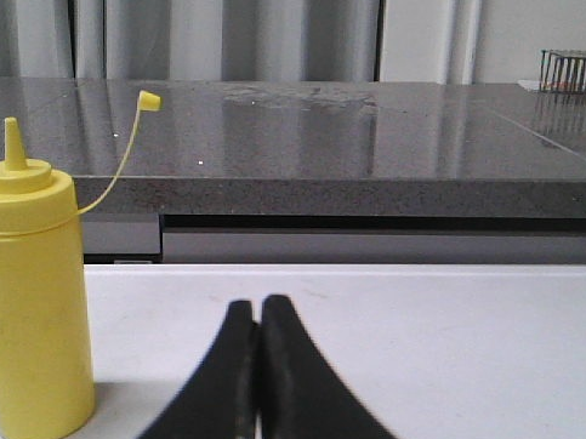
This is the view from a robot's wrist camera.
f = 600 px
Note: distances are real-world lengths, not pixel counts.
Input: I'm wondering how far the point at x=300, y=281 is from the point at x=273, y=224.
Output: ~73 mm
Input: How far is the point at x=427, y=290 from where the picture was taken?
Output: ~578 mm
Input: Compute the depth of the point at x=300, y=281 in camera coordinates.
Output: ~586 mm
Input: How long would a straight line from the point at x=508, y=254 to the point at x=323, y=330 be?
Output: ~244 mm
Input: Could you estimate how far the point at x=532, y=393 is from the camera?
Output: ~444 mm
